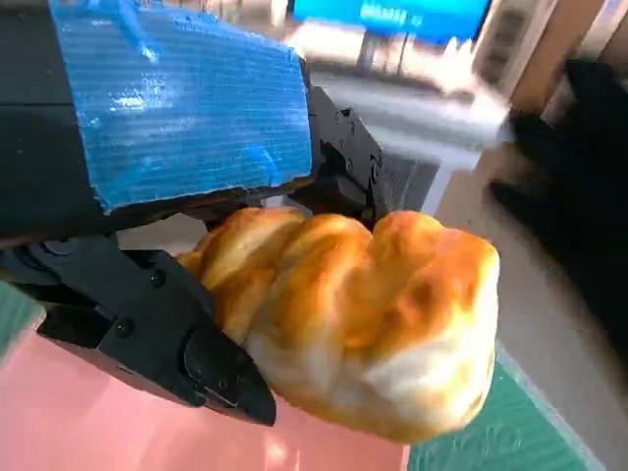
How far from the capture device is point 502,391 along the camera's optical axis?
339 mm

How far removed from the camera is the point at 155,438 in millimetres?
240

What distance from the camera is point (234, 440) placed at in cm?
25.0

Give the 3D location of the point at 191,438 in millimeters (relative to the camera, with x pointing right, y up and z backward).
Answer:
(-78, -129, -245)

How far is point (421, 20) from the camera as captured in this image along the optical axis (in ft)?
3.323

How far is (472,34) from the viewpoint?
3.421 feet

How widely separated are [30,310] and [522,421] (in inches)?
16.27

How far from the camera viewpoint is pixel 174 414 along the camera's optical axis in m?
0.253

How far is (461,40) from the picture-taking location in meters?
1.050

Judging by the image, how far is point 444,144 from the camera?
1.011 m

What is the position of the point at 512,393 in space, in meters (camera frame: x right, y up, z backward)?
(0.177, -0.138, -0.337)

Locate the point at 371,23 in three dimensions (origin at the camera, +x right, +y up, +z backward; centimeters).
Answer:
(15.5, 56.9, -101.1)

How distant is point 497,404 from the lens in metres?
0.324
